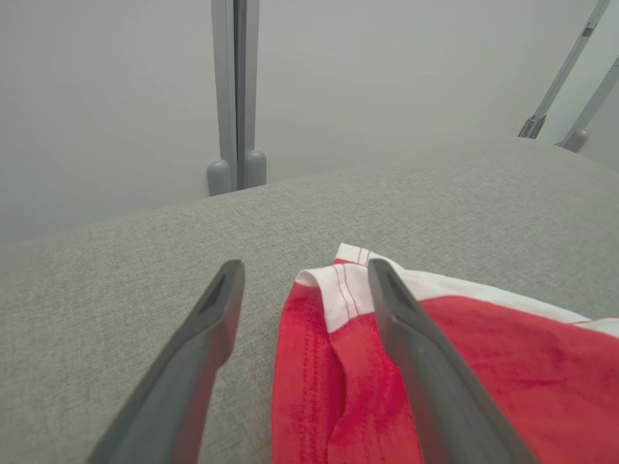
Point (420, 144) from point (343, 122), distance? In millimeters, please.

274 millimeters

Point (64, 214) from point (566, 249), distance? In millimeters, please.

584 millimeters

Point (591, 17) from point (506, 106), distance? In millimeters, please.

299 millimeters

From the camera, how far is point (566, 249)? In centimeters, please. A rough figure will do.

25 centimeters

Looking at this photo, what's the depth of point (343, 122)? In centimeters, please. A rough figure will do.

63 centimeters

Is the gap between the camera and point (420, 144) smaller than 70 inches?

Yes

